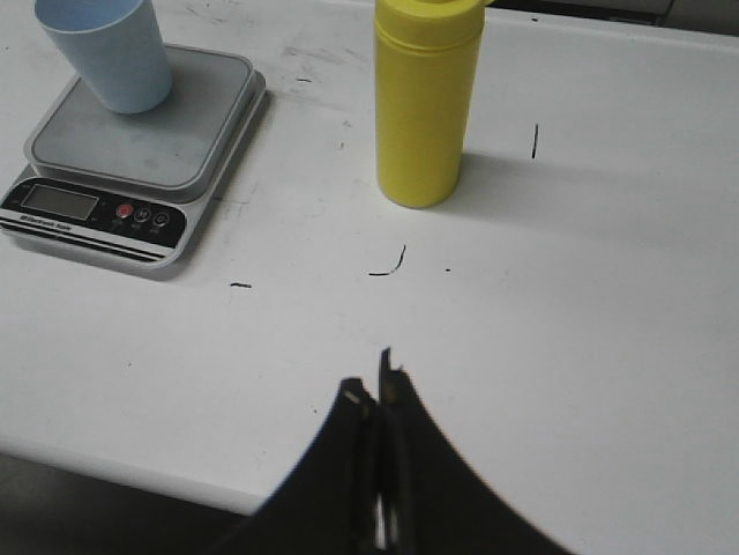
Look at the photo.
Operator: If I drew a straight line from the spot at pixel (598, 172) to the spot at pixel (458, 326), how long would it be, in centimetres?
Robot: 17.7 cm
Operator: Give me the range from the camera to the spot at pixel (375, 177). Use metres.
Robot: 0.454 m
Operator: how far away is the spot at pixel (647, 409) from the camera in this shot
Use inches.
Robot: 13.8 in
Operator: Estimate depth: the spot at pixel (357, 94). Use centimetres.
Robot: 50.3 cm
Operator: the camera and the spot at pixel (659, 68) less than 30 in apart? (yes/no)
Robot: yes
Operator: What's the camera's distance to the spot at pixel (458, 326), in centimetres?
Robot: 38.4 cm
